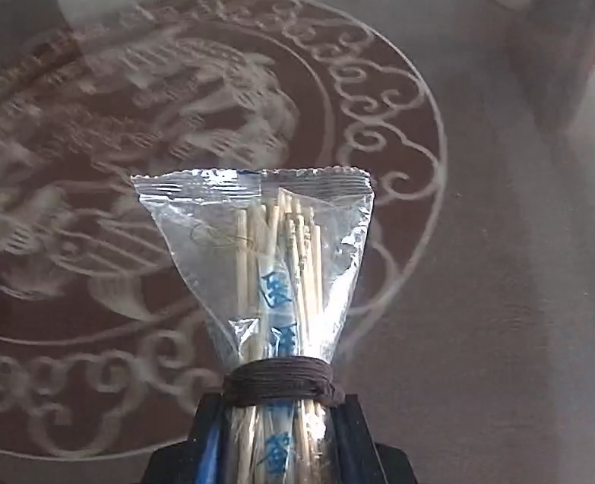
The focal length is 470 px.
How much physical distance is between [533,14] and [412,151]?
0.186 metres

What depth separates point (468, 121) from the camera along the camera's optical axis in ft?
0.721

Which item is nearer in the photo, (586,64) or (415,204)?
(415,204)

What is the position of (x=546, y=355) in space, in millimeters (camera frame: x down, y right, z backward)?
(40, 94, -154)

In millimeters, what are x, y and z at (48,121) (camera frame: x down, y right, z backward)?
(-78, -151, -253)

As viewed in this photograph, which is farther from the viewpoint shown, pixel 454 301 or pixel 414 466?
pixel 454 301

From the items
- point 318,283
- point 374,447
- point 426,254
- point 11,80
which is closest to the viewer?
point 374,447

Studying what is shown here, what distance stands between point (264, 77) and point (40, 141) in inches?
5.35

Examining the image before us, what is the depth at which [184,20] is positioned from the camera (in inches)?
11.67

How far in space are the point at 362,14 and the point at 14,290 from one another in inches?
10.25

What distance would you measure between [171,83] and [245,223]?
152 mm

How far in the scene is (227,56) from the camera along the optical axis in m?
0.264

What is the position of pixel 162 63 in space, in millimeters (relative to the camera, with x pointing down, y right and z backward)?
(-113, -82, -269)

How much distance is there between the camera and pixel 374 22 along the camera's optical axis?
274 millimetres

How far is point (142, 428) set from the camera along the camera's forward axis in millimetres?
152

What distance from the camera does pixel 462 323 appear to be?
0.165 m

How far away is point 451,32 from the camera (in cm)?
26.5

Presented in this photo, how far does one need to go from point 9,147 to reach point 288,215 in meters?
0.208

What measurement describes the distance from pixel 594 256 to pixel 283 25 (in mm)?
224

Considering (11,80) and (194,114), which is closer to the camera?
(194,114)

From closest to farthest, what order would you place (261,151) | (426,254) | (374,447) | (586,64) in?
(374,447)
(426,254)
(261,151)
(586,64)

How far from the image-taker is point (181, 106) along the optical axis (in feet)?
0.793

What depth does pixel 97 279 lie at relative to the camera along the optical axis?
0.188 meters
